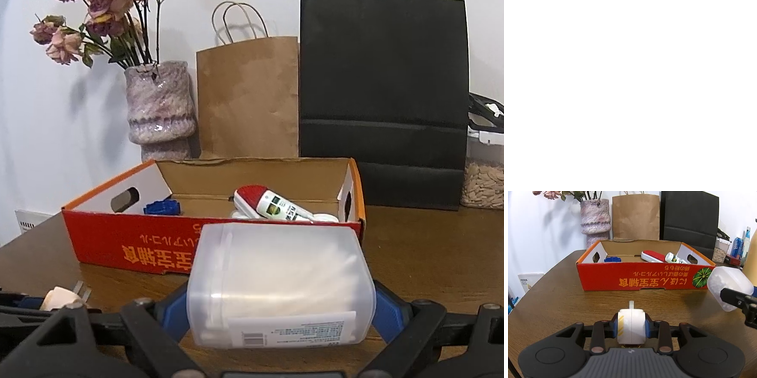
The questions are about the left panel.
How wide should I open the fingers to get around the frosted plastic tub at [279, 282]? Tell me briefly.

It's about 7.5 centimeters across.

What's the spatial distance between the red cardboard box at [133, 239] and the frosted plastic tub at [279, 282]? Tell me briefly.

I get 22.6 centimeters.

Distance of the red cardboard box at [133, 239] from the lens? Tell me briefly.

About 29.3 centimeters.

